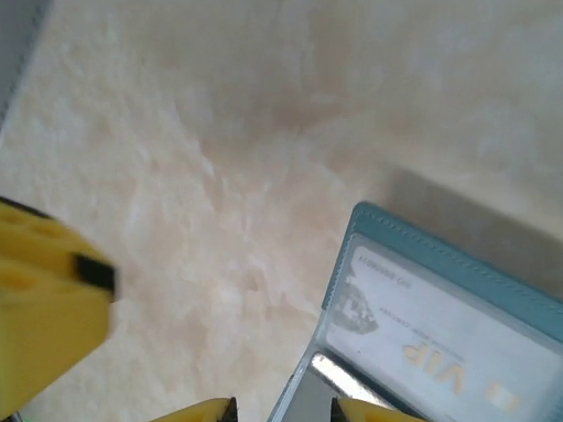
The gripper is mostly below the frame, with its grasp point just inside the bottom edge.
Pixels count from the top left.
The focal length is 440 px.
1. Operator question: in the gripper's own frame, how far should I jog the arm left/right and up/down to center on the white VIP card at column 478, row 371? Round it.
The alignment correction needed for the white VIP card at column 478, row 371 in gripper coordinates is 7 cm to the right and 4 cm down.
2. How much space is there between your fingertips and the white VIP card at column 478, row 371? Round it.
The Euclidean distance from the gripper fingertips to the white VIP card at column 478, row 371 is 10 cm.
